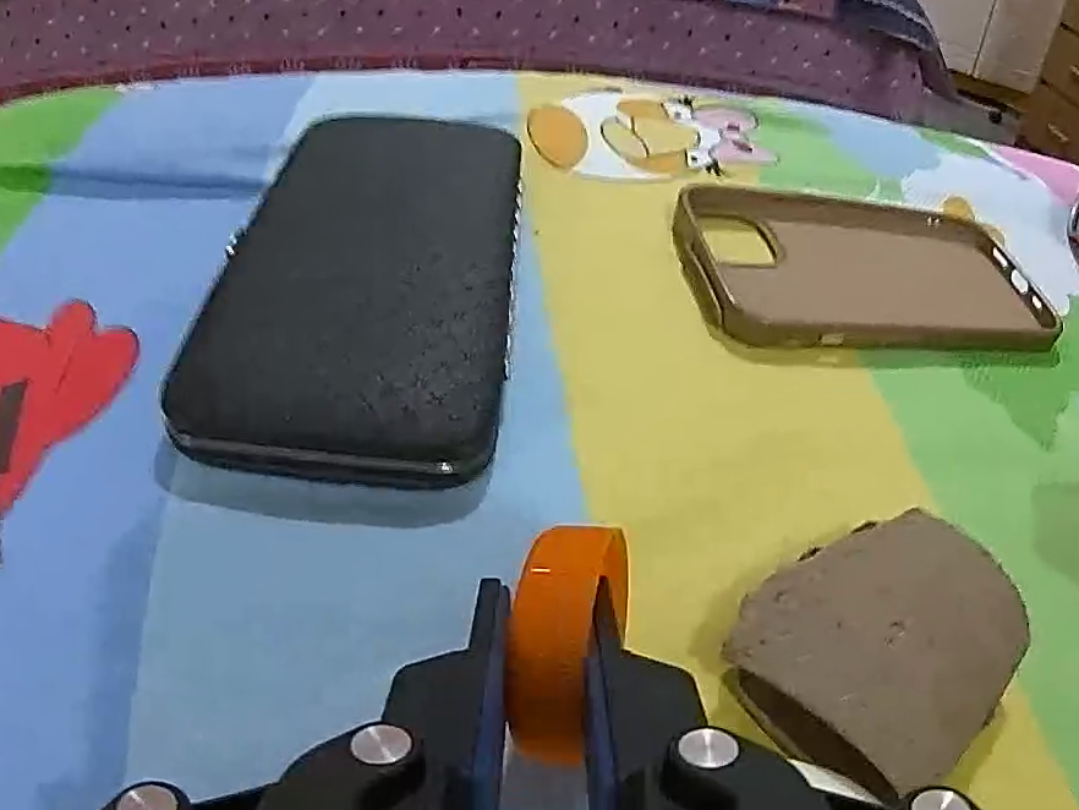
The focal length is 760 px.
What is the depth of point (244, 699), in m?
0.13
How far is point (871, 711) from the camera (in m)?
0.11
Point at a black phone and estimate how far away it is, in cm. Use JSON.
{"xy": [346, 300], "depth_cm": 18.8}
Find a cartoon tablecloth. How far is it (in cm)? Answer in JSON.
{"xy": [297, 679], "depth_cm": 13.2}
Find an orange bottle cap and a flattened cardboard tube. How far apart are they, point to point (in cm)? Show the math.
Orange bottle cap: pixel (573, 569), depth ≈ 11.1 cm
Flattened cardboard tube: pixel (885, 642), depth ≈ 12.1 cm
Gap across the image ≈ 5.9 cm
Depth gap = 12.1 - 11.1 = 1.0 cm
Straight-line distance = √(gap across the image² + depth gap²) = √(5.9² + 1.0²) = 6.0 cm
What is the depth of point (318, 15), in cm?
83.0
